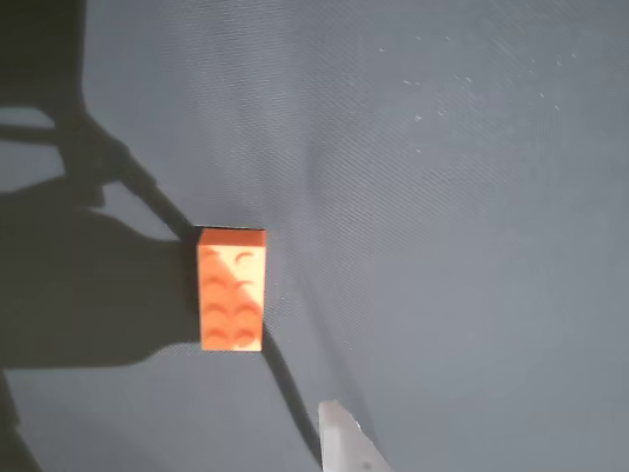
Is the camera closer to the point at (169, 26) than to the point at (543, 331)? Return a boolean. true
What's the camera's distance to the point at (484, 358)? approx. 5.9 inches
Please tell me the depth of the point at (257, 113) as seen from the camera. approx. 4.5 inches
What is the true 3D distance from the point at (543, 331) to the point at (332, 393)? approx. 3.0 inches
farther from camera: the point at (260, 158) than the point at (332, 393)? Return a boolean. false
Tell me how far into the scene the point at (47, 387) sits, measured from the camera. approx. 5.2 inches
Distance from the point at (47, 387) to the point at (257, 113)? approx. 4.7 inches
Can you estimate how far the point at (260, 158) is from the point at (169, 26)? approx. 1.6 inches
